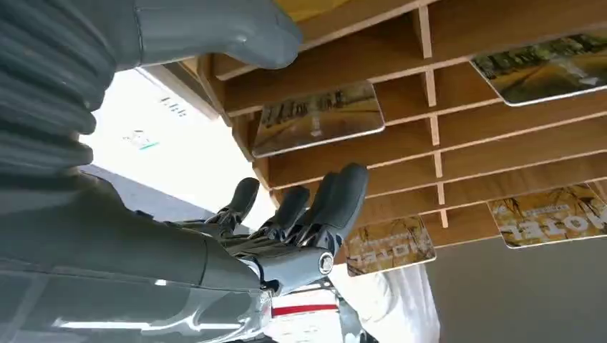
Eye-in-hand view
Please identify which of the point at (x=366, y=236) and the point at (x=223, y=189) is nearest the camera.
The point at (x=366, y=236) is closer to the camera.
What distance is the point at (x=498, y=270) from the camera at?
Approximately 0.322 m.
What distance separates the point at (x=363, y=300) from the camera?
Approximately 0.594 m.
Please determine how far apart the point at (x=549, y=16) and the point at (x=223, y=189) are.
Approximately 0.369 m.
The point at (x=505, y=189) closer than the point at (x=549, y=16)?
no
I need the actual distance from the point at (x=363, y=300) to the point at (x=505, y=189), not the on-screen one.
The distance is about 0.468 m.
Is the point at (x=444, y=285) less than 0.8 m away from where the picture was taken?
yes
